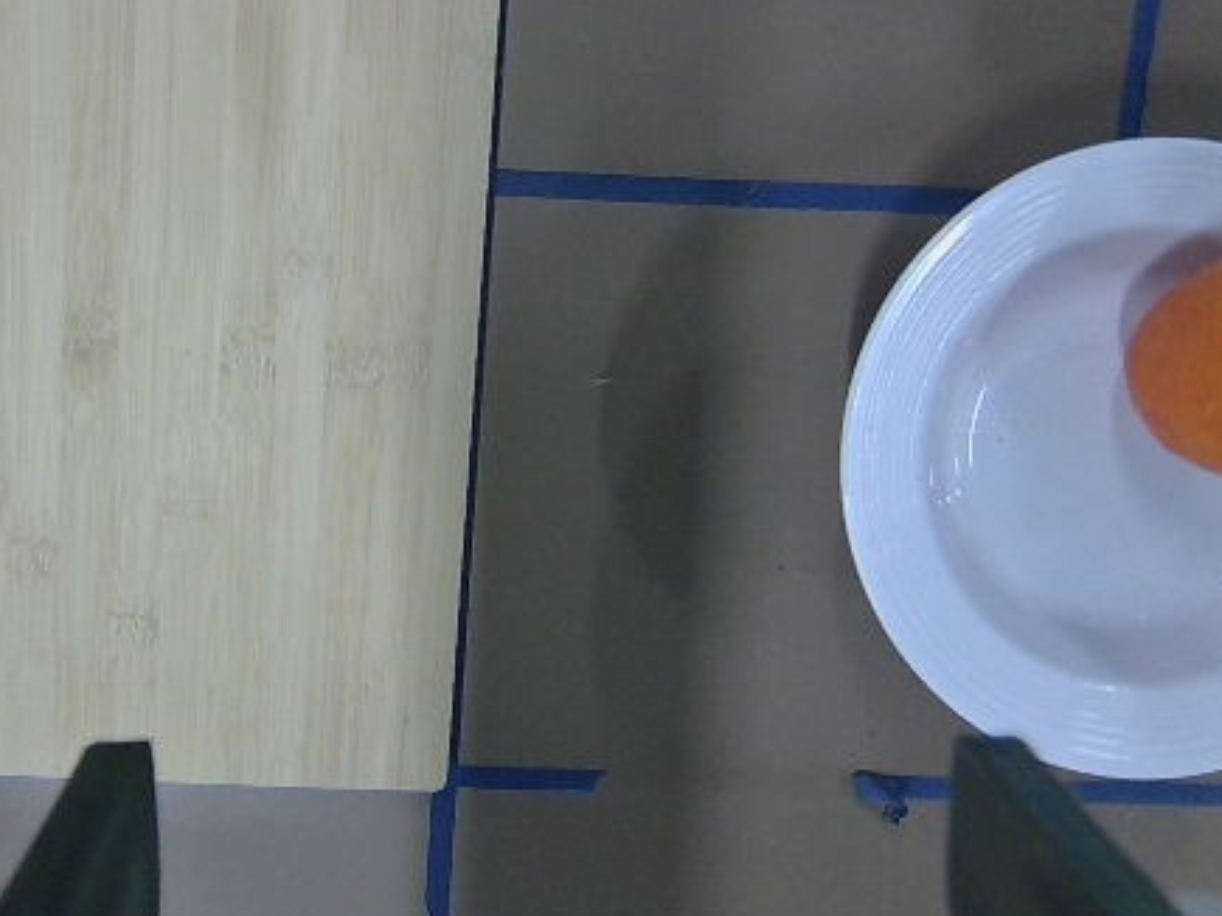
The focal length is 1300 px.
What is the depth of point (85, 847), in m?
0.123
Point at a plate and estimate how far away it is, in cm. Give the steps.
Location: (1111, 602)
Edges: (1085, 150), (1085, 771)
Apparent size = 771 - 150 = 621 px
Physical size ≈ 23.8 cm
Distance from the camera = focal length * physical size / apparent size = 1300 * 23.8 / 621 = 49.8 cm
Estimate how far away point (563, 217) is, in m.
0.486
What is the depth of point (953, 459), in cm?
49.7
